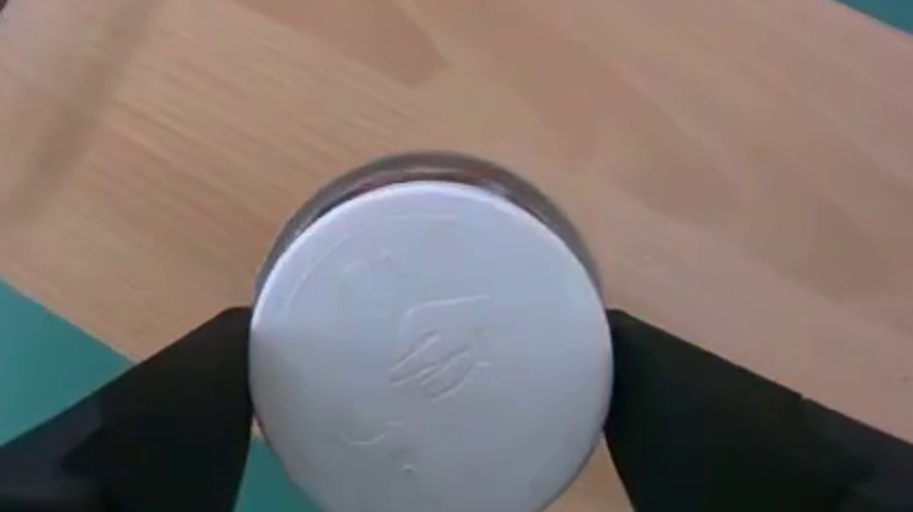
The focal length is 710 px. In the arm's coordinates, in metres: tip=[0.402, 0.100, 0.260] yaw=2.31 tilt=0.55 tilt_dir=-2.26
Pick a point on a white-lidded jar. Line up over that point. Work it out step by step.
White-lidded jar: pixel (432, 388)
Spot straight below the gripper: (426, 338)
Error right in the picture ≈ 0.001 m
Error up in the picture ≈ -0.006 m
Picture right, in the arm's axes = (cos(yaw), sin(yaw)) = (cos(2.31), sin(2.31)) = (-0.674, 0.739)
Picture up, in the arm's axes = (-sin(yaw), cos(yaw)) = (-0.739, -0.674)
Move = error right * picture right + error up * picture up = 0.001 * (-0.674, 0.739) + (-0.006) * (-0.739, -0.674) = (0.004, 0.005) m
Target = tip + move = (0.402, 0.100) + (0.004, 0.005) = (0.406, 0.105) m
Length of the move = sqrt(0.004^2 + 0.005^2) = 0.006 m
Lined up before the move (within 0.02 m)? 0.006 < 0.02, so yes
